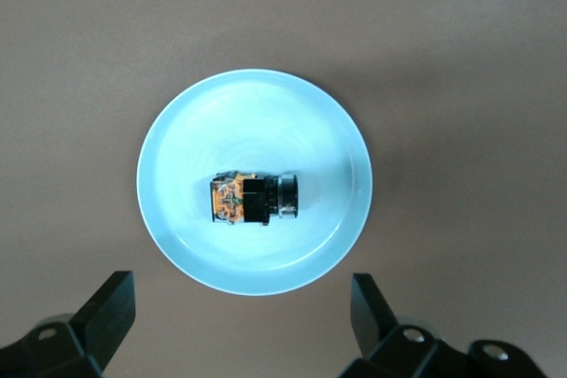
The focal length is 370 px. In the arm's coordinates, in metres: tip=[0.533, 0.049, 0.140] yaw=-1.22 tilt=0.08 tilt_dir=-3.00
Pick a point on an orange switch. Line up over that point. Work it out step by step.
Orange switch: pixel (254, 200)
Spot straight below the gripper: (254, 210)
Offset right in the image ~ 0.000 m
Offset up in the image ~ 0.009 m
Image right, in the arm's axes = (cos(yaw), sin(yaw)) = (cos(-1.22), sin(-1.22)) = (0.344, -0.939)
Image up, in the arm's axes = (-sin(yaw), cos(yaw)) = (0.939, 0.344)
Move = offset right * image right + offset up * image up = 0.000 * (0.344, -0.939) + 0.009 * (0.939, 0.344) = (0.008, 0.003) m
Goal = tip + move = (0.533, 0.049) + (0.008, 0.003) = (0.541, 0.052) m
Length of the move = sqrt(0.008**2 + 0.003**2) = 0.009 m
Lined up before the move (within 0.02 m)? 0.009 < 0.02, so yes
